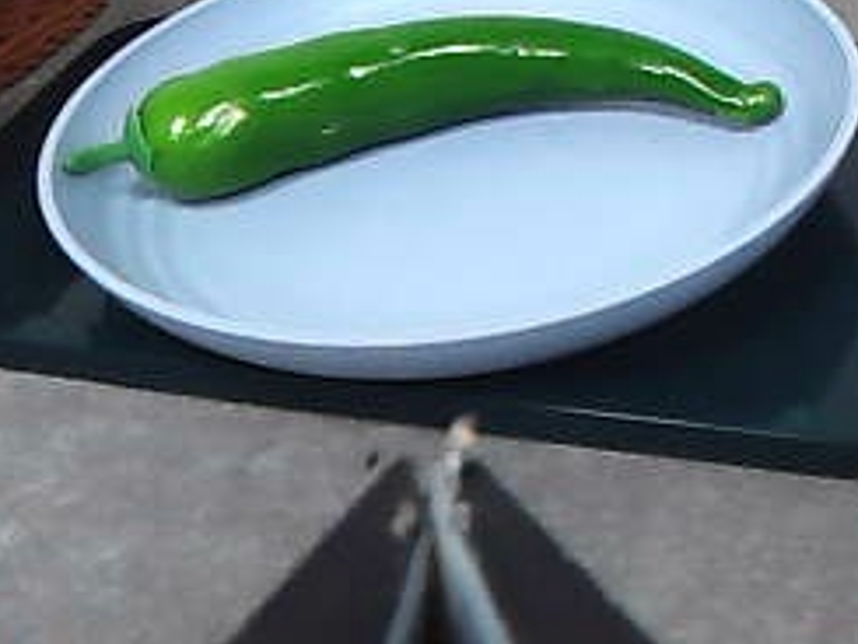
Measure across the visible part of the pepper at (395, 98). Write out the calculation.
True size ≈ 14.7 cm
Opposite edges: (123, 135), (699, 57)
Size in pixels = √((699 − 123)² + (135 − 57)²) = 581 px
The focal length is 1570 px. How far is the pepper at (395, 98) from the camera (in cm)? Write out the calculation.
Distance = focal length × true size / size in pixels = 1570 × 14.7 / 581 = 39.7 cm
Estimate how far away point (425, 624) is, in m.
0.111
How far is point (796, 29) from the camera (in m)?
0.399
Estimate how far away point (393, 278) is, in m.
0.367
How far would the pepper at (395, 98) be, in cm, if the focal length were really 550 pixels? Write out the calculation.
Distance = focal length × true size / size in pixels = 550 × 14.7 / 581 = 13.9 cm
